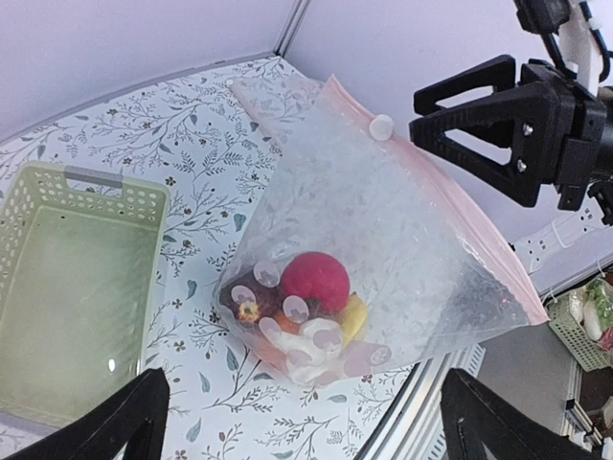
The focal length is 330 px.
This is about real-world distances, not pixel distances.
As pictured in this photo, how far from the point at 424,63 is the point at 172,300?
0.700 meters

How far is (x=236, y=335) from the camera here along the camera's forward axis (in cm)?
38.6

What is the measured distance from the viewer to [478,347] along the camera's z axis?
0.544 m

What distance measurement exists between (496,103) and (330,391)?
1.287ft

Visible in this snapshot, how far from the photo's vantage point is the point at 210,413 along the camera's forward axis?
1.072 feet

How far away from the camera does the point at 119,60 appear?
48.8 cm

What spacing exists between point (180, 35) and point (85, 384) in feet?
2.072

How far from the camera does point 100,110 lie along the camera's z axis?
0.484 meters

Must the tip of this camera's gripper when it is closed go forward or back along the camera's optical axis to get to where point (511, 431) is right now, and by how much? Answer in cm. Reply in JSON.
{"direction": "back", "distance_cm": 3.9}

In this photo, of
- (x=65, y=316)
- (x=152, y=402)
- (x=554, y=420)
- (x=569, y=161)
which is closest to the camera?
(x=152, y=402)

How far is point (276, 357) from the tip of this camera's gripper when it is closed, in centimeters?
27.6

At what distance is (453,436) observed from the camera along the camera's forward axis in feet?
0.262

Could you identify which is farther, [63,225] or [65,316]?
[63,225]

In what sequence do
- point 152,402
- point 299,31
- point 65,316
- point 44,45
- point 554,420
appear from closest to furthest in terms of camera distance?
point 152,402, point 65,316, point 44,45, point 554,420, point 299,31

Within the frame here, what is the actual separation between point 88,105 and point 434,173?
0.583 meters

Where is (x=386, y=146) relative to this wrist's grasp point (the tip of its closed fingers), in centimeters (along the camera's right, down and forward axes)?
(5.4, -10.4, 11.2)

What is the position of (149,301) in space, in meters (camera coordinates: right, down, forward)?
(-0.160, 0.079, 0.309)

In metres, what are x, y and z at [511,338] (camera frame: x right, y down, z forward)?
(0.464, 0.252, 0.597)

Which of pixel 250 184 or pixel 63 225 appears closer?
pixel 63 225

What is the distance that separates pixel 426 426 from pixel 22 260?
2.044 feet

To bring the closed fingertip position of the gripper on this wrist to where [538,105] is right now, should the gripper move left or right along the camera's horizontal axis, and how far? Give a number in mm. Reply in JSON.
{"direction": "right", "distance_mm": 110}

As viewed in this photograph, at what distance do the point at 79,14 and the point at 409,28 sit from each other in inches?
26.31

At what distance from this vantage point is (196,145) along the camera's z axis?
532mm

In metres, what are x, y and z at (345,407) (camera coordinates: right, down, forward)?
(0.056, 0.246, 0.392)

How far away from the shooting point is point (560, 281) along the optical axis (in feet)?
2.240

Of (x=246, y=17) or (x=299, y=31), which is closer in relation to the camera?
(x=246, y=17)

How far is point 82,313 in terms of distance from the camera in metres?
0.321
